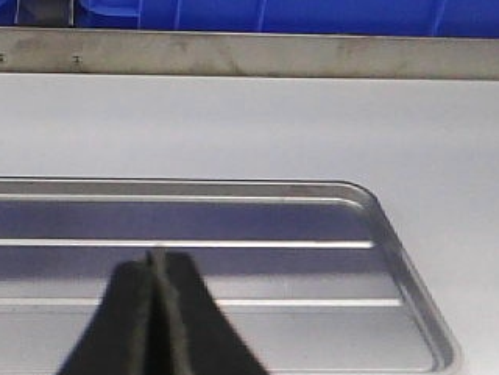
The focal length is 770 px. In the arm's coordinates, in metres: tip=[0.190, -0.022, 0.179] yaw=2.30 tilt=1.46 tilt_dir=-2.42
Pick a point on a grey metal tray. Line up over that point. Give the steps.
Grey metal tray: pixel (306, 264)
Where the gripper would land: below the image
Gap right in the image ≈ 0.083 m
Gap up in the image ≈ 0.228 m
Image right, in the arm's axes = (cos(yaw), sin(yaw)) = (cos(2.30), sin(2.30)) = (-0.666, 0.746)
Image up, in the arm's axes = (-sin(yaw), cos(yaw)) = (-0.746, -0.666)
Move = gap right · image right + gap up · image up = 0.083 · (-0.666, 0.746) + 0.228 · (-0.746, -0.666) = (-0.225, -0.090) m
New position = tip + move = (0.190, -0.022) + (-0.225, -0.090) = (-0.035, -0.112) m
Length of the move = √((-0.225)² + (-0.090)²) = 0.242 m
Lined up before the move (within 0.02 m)? 0.242 ≥ 0.02, so no
